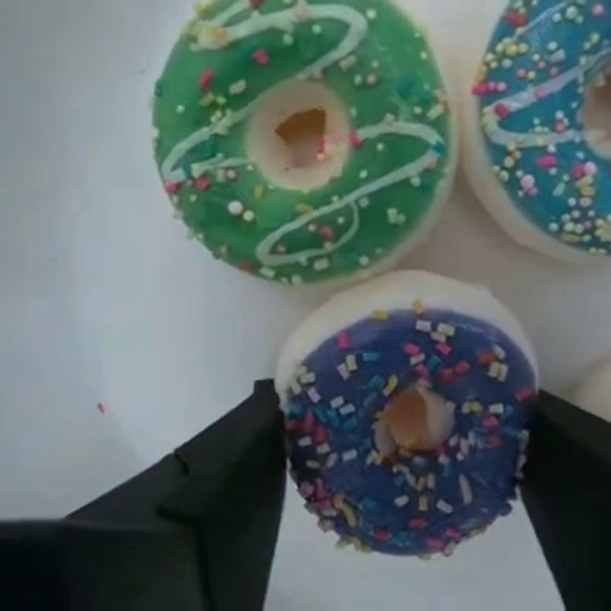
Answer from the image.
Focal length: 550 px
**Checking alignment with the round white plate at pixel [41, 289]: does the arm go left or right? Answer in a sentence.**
That's left.

